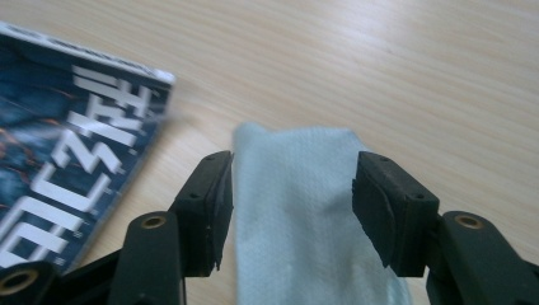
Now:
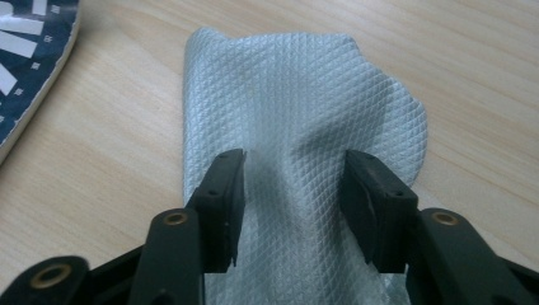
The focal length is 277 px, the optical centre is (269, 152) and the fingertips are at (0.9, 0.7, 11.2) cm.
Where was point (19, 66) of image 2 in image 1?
[122, 152]
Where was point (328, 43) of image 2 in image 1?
[337, 134]
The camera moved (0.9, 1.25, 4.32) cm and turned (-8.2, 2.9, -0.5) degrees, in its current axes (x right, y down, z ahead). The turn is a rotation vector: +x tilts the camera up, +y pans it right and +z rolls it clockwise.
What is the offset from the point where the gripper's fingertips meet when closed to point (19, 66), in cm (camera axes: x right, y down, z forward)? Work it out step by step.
Match in image 1: (122, 152)
Lens distortion: small
Corrected for the turn = (122, 152) rotated by (8.2, -2.9, 0.5) degrees = (102, 110)
Parallax in x = 102 - 19 = 83 px
Pixels from centre = 102 - 269 = -167 px
Depth = (focal length * move right - pixels from centre * move ahead) / parallax = (277 * 0.9 - (-167) * 4.32) / 83 = (249.3 - (-721.44)) / 83 = 970.74 / 83 = 11.7 cm
Right of the camera = (x - centre x) * depth / focal length = (19 - 269) * 11.7 / 277 = -10.6 cm
Down from the camera = (y - centre y) * depth / focal length = (66 - 152) * 11.7 / 277 = -3.6 cm
Offset = (right, down, depth) - fingertips = (-10.6, -3.6, 11.7) - (0.9, 0.7, 11.2) = (-11.5, -4.3, 0.5) cm
Between the fingers? no
